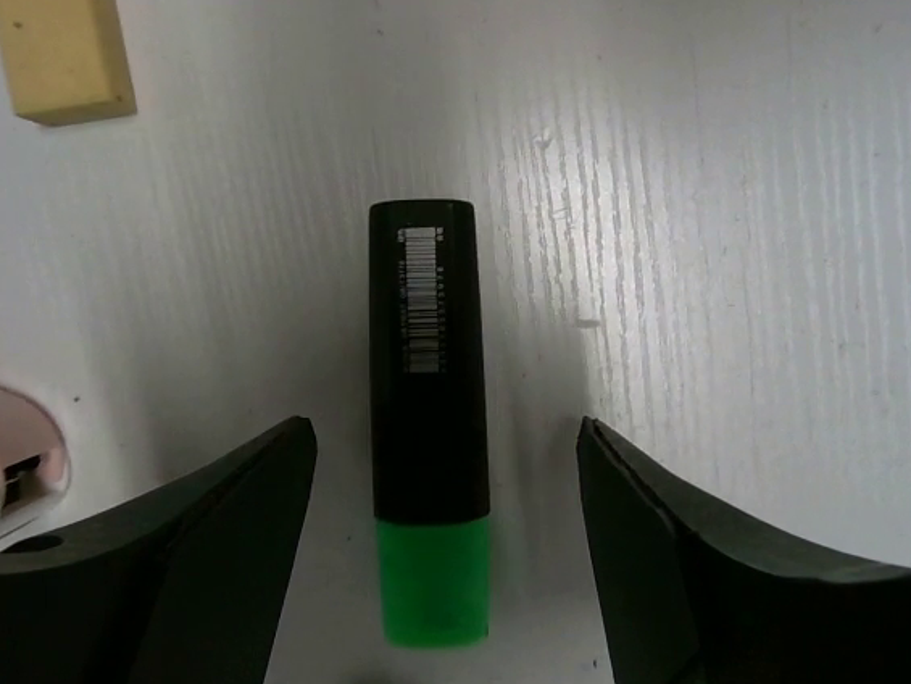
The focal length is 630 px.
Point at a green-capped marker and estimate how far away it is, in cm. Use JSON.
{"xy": [426, 304], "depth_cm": 14.0}
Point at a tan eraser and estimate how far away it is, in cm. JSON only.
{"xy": [54, 13], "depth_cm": 13.2}
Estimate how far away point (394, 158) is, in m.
0.147
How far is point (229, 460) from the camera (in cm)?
11.2
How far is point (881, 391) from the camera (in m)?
0.155
